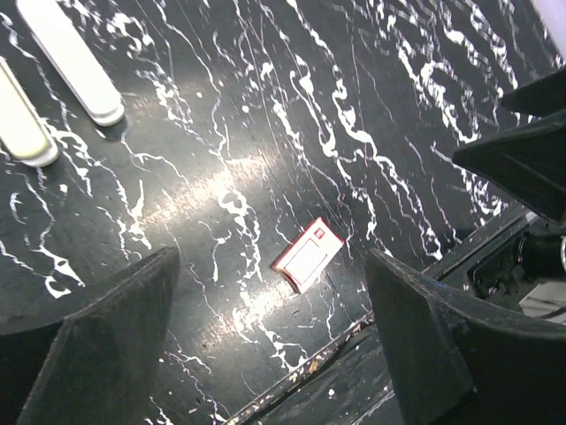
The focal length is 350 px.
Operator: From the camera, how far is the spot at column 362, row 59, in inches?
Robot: Approximately 16.5 in
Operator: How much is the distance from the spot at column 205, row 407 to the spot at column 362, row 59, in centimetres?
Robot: Approximately 41.6 cm
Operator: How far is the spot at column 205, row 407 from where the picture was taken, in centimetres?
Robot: Approximately 31.5 cm
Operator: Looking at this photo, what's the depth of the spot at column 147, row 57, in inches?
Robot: Approximately 13.5 in
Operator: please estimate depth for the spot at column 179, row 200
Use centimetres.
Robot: Approximately 33.3 cm
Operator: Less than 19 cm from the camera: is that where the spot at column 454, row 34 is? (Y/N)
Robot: N
